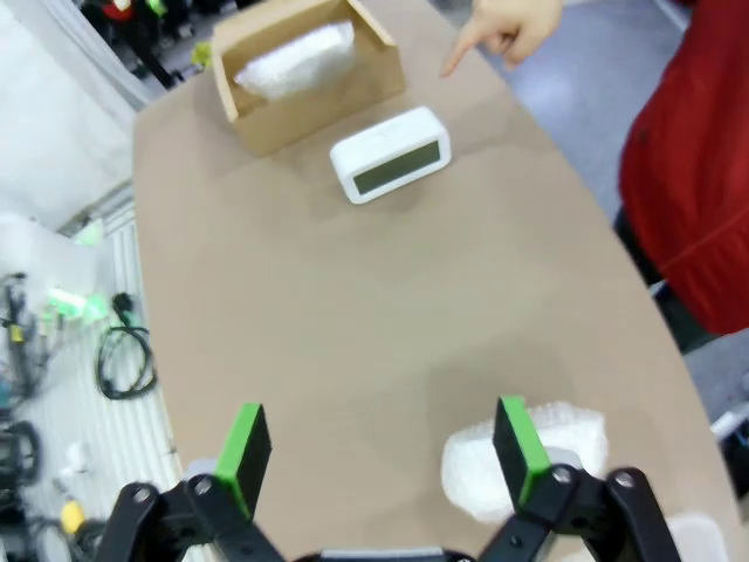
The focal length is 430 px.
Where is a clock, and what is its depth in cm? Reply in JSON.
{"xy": [399, 151], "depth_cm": 46.1}
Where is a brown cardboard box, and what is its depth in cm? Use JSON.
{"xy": [269, 123], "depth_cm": 53.5}
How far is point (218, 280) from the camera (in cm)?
53.3
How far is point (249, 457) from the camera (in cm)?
11.5
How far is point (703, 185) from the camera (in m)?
0.394
